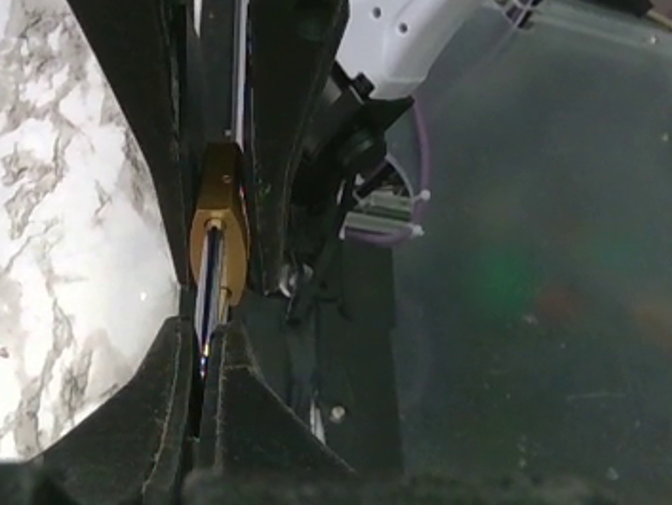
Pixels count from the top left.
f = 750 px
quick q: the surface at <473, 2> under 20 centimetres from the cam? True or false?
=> False
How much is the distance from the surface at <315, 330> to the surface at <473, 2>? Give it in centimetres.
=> 23.9
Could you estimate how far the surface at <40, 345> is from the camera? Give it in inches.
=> 17.6
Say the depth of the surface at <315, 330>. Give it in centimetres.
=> 53.0
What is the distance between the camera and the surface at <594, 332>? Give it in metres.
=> 0.635
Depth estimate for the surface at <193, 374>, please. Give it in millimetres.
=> 113
